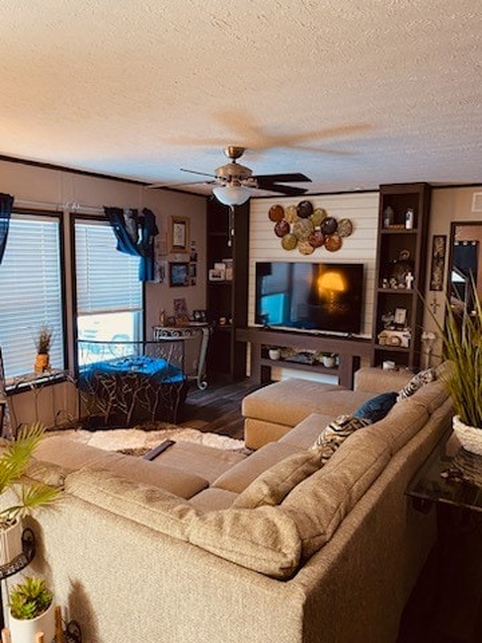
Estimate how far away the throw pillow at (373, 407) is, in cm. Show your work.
Edge pixels: (359, 419), (398, 393)
True size: about 27.3 cm
Size in pixels = sqrt((398 - 359)^2 + (419 - 393)^2) = 47 px
Focal length: about 480 px
Distance = focal length * true size / size in pixels = 480 * 27.3 / 47 = 278.8 cm
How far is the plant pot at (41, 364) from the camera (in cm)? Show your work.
Edge pixels: (42, 353), (42, 373)
True size: about 18.3 cm
Size in pixels = 373 - 353 = 20 px
Distance = focal length * true size / size in pixels = 480 * 18.3 / 20 = 439.2 cm
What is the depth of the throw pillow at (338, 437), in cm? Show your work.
Edge pixels: (321, 461), (368, 420)
True size: about 29.6 cm
Size in pixels = sqrt((368 - 321)^2 + (461 - 420)^2) = 62 px
Distance = focal length * true size / size in pixels = 480 * 29.6 / 62 = 229.2 cm
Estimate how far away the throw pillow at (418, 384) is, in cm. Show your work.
Edge pixels: (396, 396), (435, 370)
True size: about 30.2 cm
Size in pixels = sqrt((435 - 396)^2 + (396 - 370)^2) = 47 px
Distance = focal length * true size / size in pixels = 480 * 30.2 / 47 = 308.4 cm
